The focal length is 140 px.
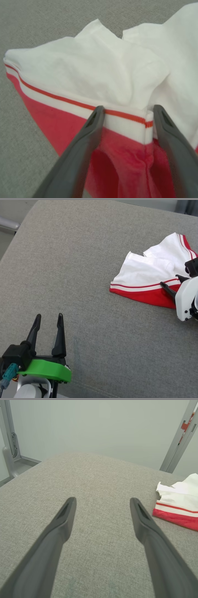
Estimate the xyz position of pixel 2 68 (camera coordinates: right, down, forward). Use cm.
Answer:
(-12.5, -4.1, 19.8)

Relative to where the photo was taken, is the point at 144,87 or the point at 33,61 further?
the point at 33,61

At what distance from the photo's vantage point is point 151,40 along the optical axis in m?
0.132

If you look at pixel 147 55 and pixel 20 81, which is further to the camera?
pixel 20 81

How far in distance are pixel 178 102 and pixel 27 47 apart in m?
0.204

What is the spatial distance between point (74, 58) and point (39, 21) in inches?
5.52

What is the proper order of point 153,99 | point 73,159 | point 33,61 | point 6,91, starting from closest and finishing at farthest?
point 73,159 → point 153,99 → point 33,61 → point 6,91

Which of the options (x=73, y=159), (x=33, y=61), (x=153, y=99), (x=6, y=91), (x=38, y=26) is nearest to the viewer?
(x=73, y=159)

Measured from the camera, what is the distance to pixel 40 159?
13.2 cm

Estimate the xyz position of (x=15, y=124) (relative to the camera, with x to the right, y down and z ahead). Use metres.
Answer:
(-0.085, 0.027, 0.155)

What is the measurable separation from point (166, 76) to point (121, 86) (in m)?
0.038

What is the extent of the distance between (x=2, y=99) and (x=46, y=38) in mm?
98

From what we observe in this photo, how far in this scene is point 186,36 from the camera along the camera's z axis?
11.1cm

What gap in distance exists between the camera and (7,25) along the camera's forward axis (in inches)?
9.72

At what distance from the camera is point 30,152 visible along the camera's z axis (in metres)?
0.137

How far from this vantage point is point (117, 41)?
144mm

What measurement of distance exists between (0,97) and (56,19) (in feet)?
0.443

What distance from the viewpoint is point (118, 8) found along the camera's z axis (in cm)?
20.1

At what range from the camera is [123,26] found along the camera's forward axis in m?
0.179

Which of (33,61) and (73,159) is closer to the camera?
(73,159)

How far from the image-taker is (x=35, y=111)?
0.146 meters

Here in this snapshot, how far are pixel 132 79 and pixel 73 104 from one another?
5.8cm

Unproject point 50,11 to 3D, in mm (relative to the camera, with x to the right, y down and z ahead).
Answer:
(-78, -143, 233)
